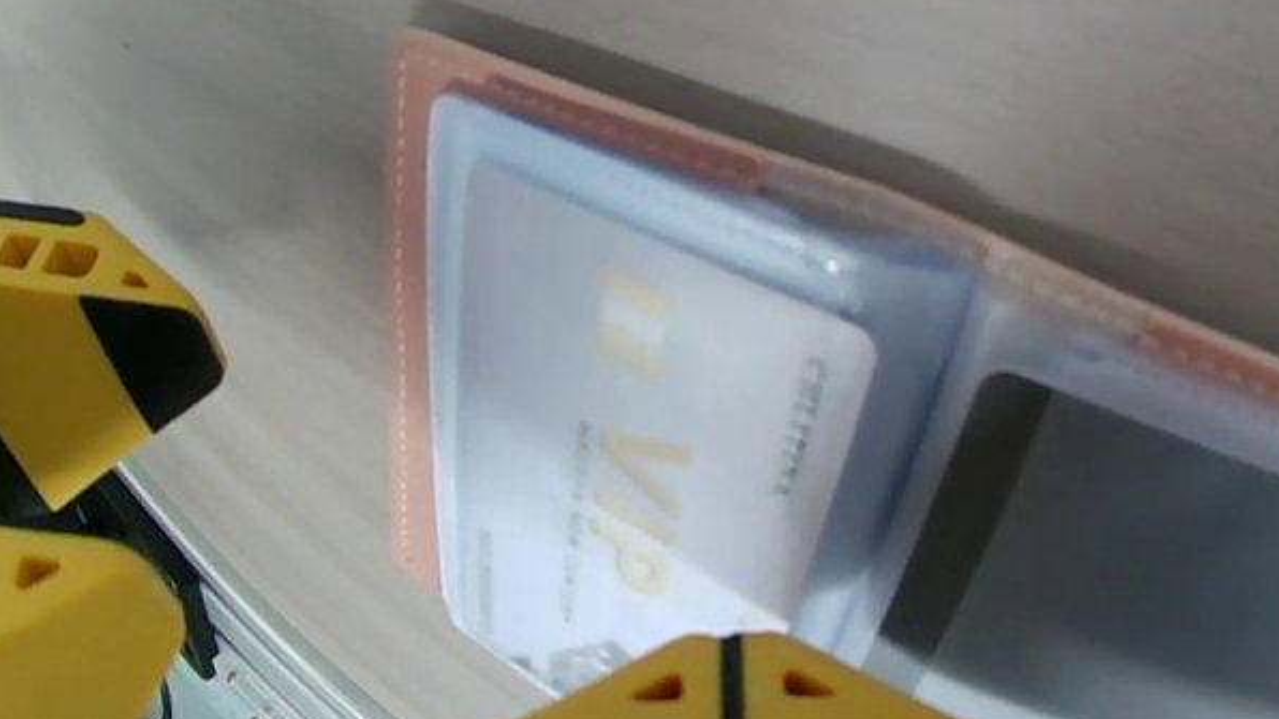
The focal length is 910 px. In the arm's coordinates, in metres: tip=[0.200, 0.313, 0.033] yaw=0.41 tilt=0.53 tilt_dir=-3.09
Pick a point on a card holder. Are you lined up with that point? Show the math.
Card holder: at (1159, 554)
Spot straight below the gripper: (809, 624)
Offset right in the picture ≈ 0.037 m
Offset up in the picture ≈ 0.018 m
Picture right, in the arm's axes = (cos(yaw), sin(yaw)) = (cos(0.41), sin(0.41)) = (0.917, 0.399)
Picture up, in the arm's axes = (-sin(yaw), cos(yaw)) = (-0.399, 0.917)
Move = offset right * picture right + offset up * picture up = 0.037 * (0.917, 0.399) + 0.018 * (-0.399, 0.917) = (0.027, 0.031) m
Target = tip + move = (0.200, 0.313) + (0.027, 0.031) = (0.227, 0.344) m
Distance to move = sqrt(0.027^2 + 0.031^2) = 0.041 m
Lined up (within 0.02 m)? 0.041 >= 0.02, so no
